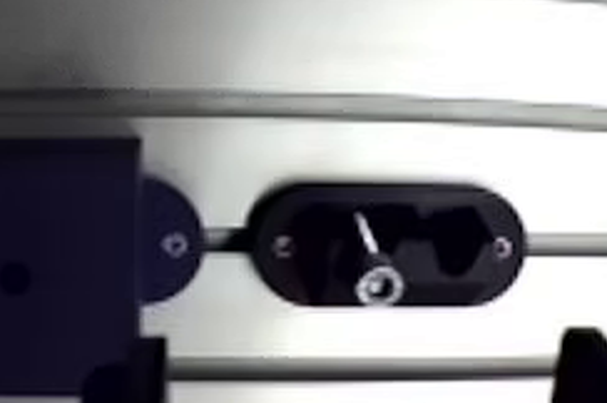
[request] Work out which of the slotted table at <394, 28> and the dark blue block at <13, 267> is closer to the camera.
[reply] dark blue block
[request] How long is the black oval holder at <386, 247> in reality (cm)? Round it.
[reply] 11
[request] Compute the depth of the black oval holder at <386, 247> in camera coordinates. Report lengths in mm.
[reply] 316
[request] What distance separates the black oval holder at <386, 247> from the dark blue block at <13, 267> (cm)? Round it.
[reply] 12
